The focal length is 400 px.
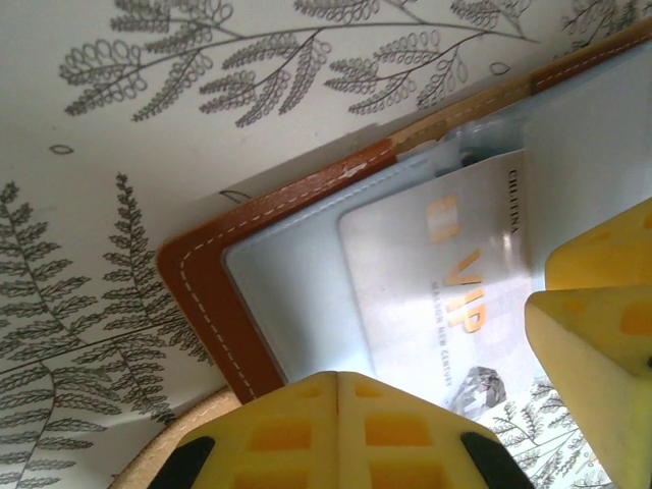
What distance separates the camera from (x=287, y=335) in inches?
3.71

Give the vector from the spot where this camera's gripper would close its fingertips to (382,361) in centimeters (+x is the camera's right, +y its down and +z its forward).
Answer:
(1.3, -0.3, 1.5)

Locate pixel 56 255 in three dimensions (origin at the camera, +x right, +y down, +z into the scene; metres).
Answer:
(-0.052, 0.002, 0.074)

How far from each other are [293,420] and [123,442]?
0.163 feet

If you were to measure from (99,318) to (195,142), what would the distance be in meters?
0.04

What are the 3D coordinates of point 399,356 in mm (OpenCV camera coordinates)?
(20, 31, 111)

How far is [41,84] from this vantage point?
65 millimetres

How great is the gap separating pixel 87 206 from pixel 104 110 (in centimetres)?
1.8

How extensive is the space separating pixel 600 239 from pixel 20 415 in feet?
0.45

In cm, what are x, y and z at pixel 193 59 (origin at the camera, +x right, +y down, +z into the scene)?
(-2.5, -3.5, 7.3)

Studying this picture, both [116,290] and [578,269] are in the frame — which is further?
[578,269]

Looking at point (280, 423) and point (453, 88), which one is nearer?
point (280, 423)

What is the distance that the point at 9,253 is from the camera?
0.07 m

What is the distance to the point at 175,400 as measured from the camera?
95mm

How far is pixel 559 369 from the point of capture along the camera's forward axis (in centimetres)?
8.8

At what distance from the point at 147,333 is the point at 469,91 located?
97 mm

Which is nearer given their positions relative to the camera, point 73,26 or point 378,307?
point 73,26

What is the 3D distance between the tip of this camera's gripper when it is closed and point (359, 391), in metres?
0.01

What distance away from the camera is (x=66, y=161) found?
7.0 cm

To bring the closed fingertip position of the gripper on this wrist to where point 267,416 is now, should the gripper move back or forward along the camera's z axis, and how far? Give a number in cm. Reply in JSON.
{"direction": "back", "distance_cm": 2.2}

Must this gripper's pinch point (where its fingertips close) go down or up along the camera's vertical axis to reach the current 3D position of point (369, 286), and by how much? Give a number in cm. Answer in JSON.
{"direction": "up", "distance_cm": 2.4}

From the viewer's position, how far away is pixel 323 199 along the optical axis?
0.09 meters

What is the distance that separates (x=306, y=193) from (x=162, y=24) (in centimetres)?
4.1

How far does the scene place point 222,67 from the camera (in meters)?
0.08

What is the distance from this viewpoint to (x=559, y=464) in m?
0.20
